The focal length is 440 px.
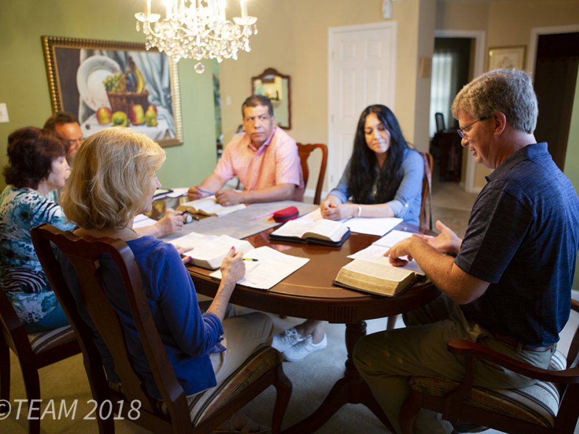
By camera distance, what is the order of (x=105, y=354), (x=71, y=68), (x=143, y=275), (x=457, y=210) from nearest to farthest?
(x=143, y=275), (x=105, y=354), (x=71, y=68), (x=457, y=210)

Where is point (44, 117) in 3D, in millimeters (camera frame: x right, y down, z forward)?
(-1767, -719, 3215)

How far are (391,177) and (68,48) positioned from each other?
2.61 m

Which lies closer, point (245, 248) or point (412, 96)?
point (245, 248)

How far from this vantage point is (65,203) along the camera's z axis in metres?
1.11

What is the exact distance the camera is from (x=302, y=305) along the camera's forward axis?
4.23ft

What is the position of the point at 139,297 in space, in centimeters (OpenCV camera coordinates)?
(-33, 18, 99)

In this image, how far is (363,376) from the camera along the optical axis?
1.45m

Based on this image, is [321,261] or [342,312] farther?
[321,261]

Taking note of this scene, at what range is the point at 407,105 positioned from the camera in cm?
476

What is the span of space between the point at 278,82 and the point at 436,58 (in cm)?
399

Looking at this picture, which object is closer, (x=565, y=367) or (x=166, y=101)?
(x=565, y=367)

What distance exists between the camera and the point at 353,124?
5170 mm

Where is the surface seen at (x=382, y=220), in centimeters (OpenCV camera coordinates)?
(43, 1, 202)

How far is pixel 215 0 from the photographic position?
7.55ft

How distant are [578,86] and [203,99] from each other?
3.15 m

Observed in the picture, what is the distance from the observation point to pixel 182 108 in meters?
4.15

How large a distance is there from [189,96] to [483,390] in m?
3.70

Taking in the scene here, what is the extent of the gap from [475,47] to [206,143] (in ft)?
12.1

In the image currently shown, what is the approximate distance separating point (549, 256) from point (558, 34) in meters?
6.56

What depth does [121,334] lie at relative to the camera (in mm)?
1109

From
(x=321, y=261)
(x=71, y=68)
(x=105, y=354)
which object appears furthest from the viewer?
(x=71, y=68)

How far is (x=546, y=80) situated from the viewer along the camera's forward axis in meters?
6.35
